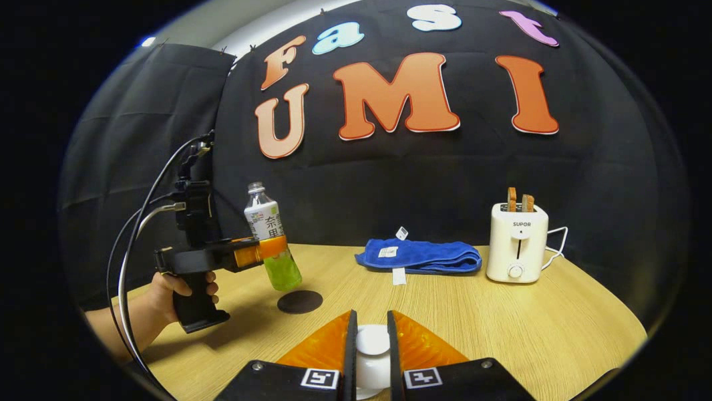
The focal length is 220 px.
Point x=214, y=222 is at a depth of 90 cm.
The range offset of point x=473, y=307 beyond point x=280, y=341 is 4 cm.
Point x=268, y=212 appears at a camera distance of 31 cm.
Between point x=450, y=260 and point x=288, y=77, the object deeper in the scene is point x=288, y=77.
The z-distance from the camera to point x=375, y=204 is 66 cm.
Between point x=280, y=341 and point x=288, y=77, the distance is 97 cm.
